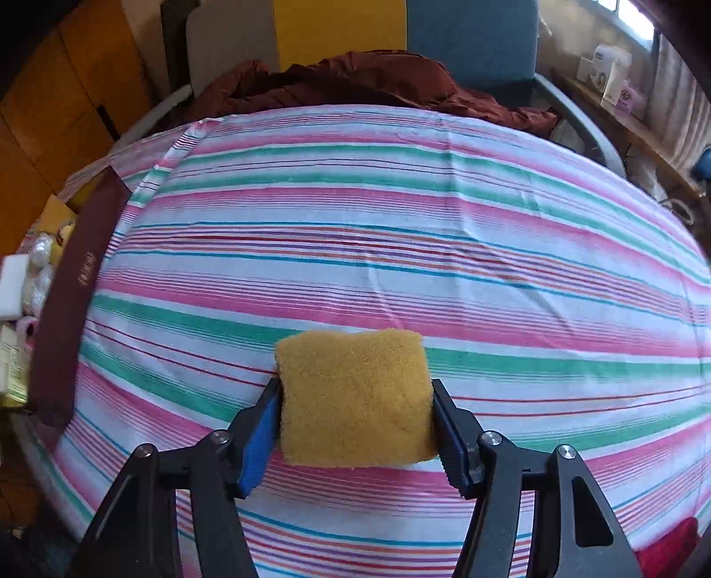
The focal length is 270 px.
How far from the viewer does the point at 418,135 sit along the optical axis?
230 millimetres

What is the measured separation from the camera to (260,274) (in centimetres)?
16.9

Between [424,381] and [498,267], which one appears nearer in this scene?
[424,381]

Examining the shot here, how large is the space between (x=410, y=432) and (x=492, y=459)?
0.035m

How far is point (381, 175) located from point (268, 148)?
0.129 metres

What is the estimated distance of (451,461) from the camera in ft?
0.254

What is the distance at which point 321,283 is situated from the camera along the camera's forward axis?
163 mm

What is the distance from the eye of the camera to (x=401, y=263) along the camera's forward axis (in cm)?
16.6

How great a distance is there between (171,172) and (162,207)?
0.237 feet

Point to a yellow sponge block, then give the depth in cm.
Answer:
(356, 396), 9.8 cm

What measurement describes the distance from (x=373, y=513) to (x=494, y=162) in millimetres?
292

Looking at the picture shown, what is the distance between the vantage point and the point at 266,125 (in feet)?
0.859

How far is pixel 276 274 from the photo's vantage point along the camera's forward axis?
6.62 inches

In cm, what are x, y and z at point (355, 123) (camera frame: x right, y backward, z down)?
(0.2, -24.5, -20.3)

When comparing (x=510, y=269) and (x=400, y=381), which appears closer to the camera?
(x=400, y=381)

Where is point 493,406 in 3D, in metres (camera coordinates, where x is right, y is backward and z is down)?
(0.073, -0.125, 0.050)

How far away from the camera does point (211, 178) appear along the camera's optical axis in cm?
22.4

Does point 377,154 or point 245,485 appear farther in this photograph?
point 377,154
